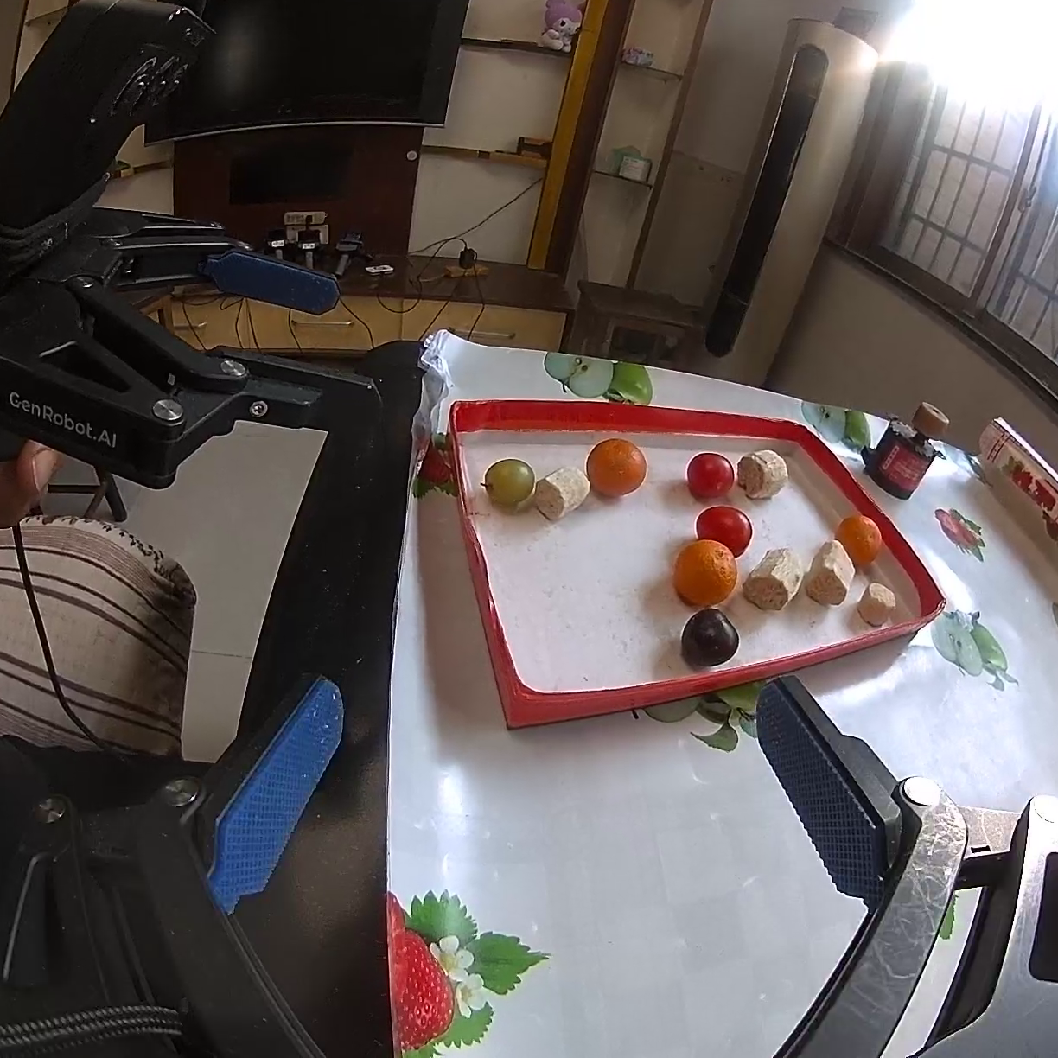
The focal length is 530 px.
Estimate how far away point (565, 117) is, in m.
1.557
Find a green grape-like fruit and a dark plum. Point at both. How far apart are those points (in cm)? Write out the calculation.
Green grape-like fruit: at (510, 481), depth ≈ 29.2 cm
Dark plum: at (708, 637), depth ≈ 24.0 cm
Difference across the image ≈ 12.4 cm
Depth difference = 29.2 - 24.0 = 5.2 cm
Distance = √(difference across the image² + depth difference²) = √(12.4² + 5.2²) = 13.4 cm
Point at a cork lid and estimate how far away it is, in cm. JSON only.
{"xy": [929, 420], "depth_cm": 38.4}
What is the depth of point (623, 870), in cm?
17.2
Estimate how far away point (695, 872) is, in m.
0.174
